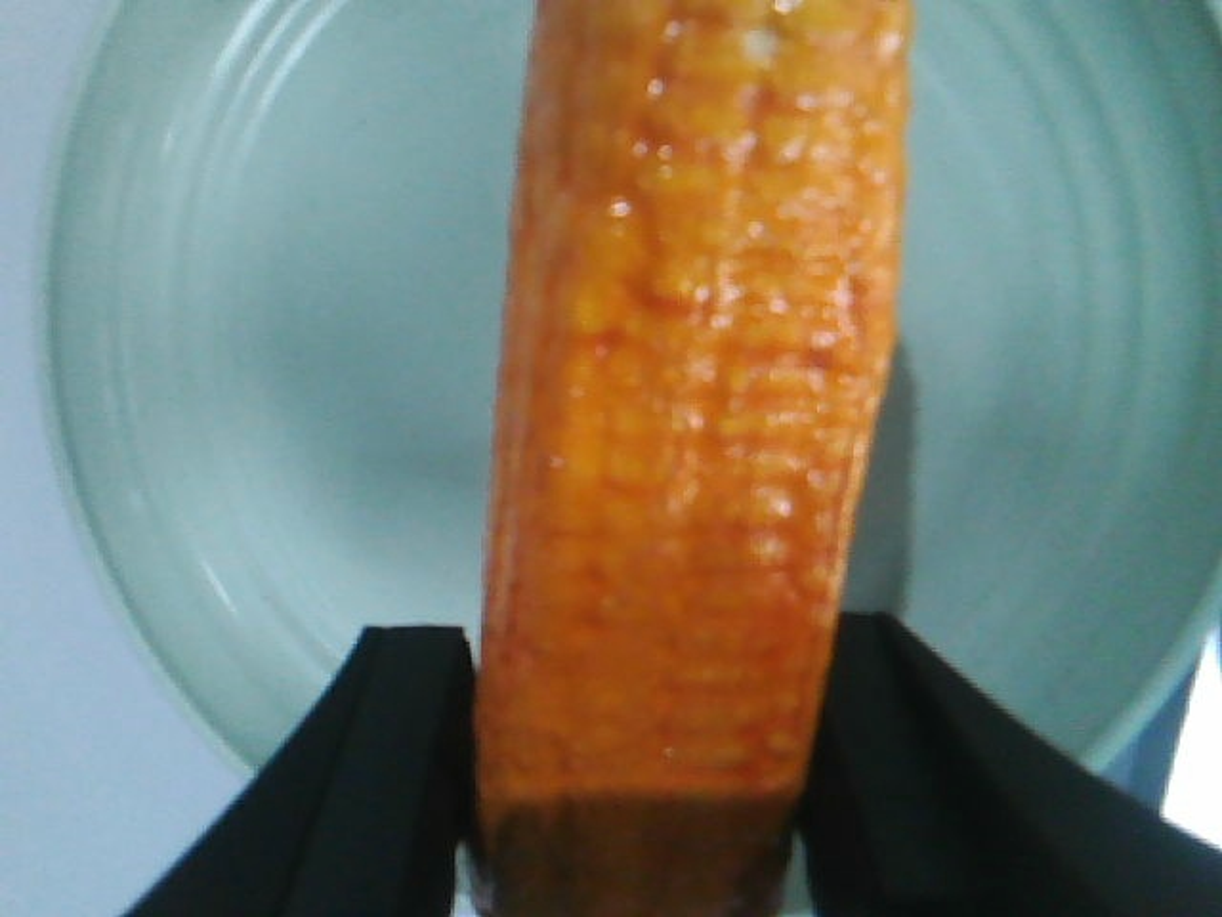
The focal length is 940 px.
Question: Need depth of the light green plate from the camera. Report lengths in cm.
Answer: ~17.9 centimetres.

